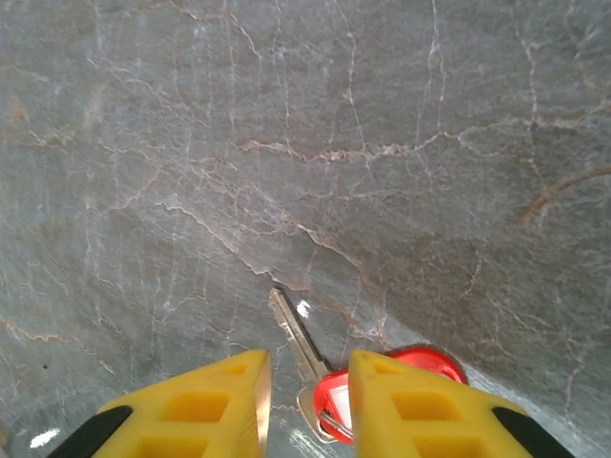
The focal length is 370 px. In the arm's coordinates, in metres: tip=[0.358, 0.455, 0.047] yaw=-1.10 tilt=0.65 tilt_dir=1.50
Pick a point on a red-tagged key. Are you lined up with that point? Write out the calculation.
Red-tagged key: pixel (291, 329)
Spot straight below the gripper: (355, 331)
Gap right in the picture ≈ -0.024 m
Gap up in the picture ≈ -0.005 m
Picture right, in the arm's axes = (cos(yaw), sin(yaw)) = (cos(-1.10), sin(-1.10)) = (0.454, -0.891)
Picture up, in the arm's axes = (-sin(yaw), cos(yaw)) = (0.891, 0.454)
Move = gap right * picture right + gap up * picture up = -0.024 * (0.454, -0.891) + (-0.005) * (0.891, 0.454) = (-0.015, 0.019) m
Goal = tip + move = (0.358, 0.455) + (-0.015, 0.019) = (0.343, 0.474) m
Length of the move = sqrt((-0.015)^2 + 0.019^2) = 0.024 m
Lined up (within 0.02 m)? 0.024 >= 0.02, so no
